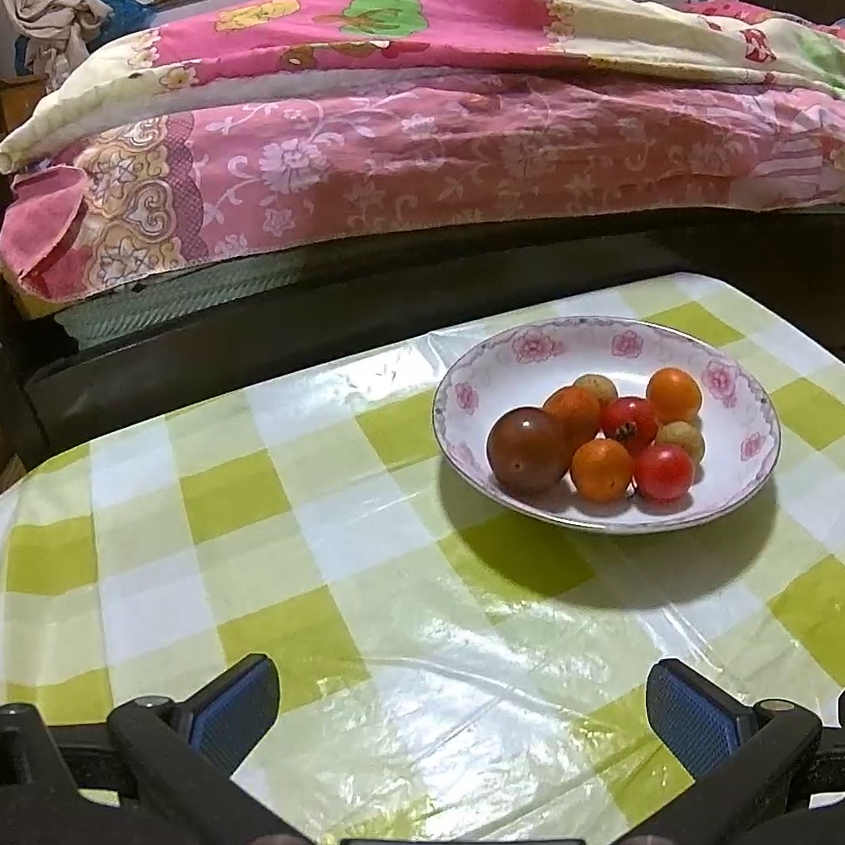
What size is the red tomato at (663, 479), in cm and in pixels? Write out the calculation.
Actual size ≈ 2.7 cm
Edge pixels: (663, 444), (663, 501)
Size in the image = 501 − 444 = 57 px
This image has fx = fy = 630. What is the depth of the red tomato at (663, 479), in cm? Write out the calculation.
Depth = focal length × actual size / size in the image = 630 × 2.7 / 57 = 29.8 cm
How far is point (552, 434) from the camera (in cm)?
29.0
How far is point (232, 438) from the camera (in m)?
0.360
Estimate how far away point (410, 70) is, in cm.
36.7
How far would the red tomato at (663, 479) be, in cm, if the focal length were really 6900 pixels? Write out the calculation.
Depth = focal length × actual size / size in the image = 6900 × 2.7 / 57 = 326.8 cm
